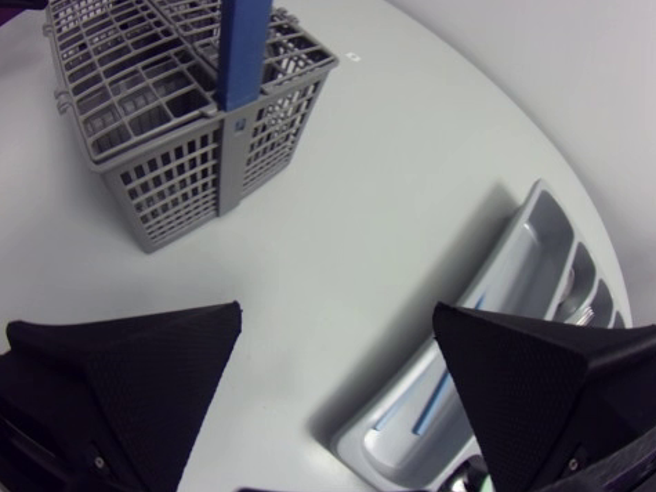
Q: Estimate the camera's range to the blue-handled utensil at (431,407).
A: approx. 224 mm
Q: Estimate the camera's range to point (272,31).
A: approx. 165 mm
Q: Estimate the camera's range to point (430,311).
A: approx. 262 mm
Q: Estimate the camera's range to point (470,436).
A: approx. 190 mm
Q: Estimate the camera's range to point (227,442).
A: approx. 177 mm
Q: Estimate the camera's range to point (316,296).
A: approx. 236 mm
